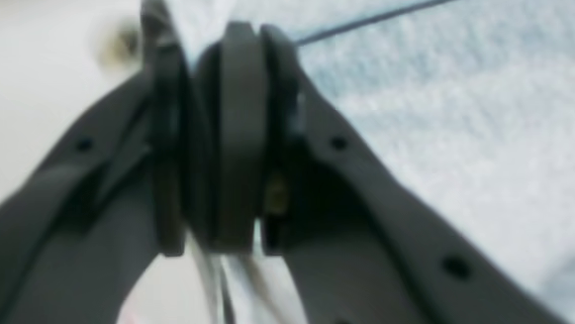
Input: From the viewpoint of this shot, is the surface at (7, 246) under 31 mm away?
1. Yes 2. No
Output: 2
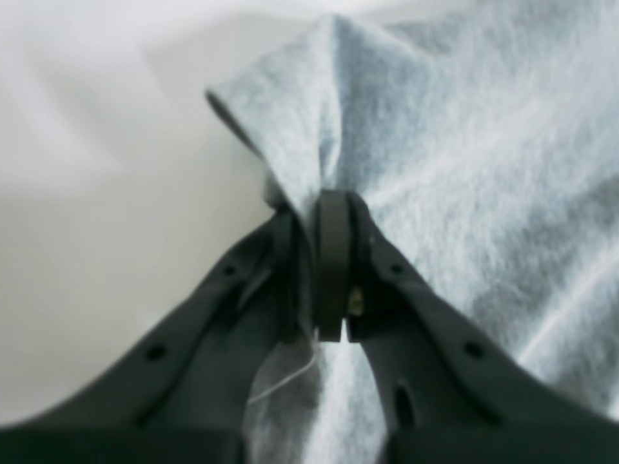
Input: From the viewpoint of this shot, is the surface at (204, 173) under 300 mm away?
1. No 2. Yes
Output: 2
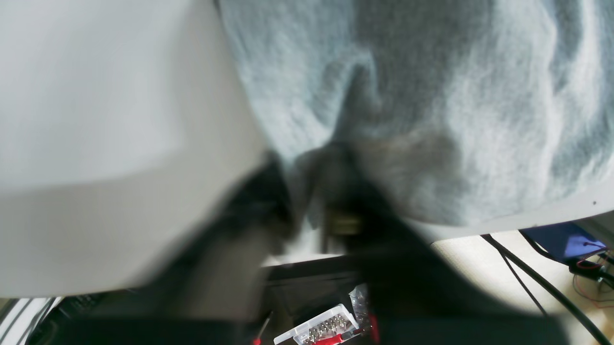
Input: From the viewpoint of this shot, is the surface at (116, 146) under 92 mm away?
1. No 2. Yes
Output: 1
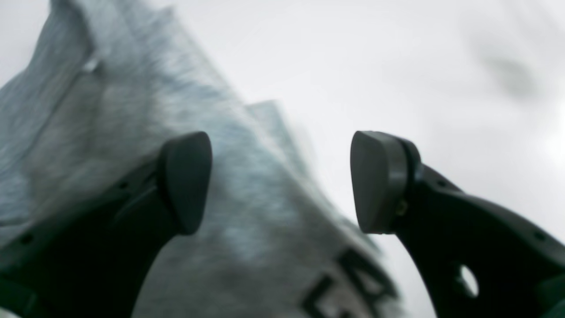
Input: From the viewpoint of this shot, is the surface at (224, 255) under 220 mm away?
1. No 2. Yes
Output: 2
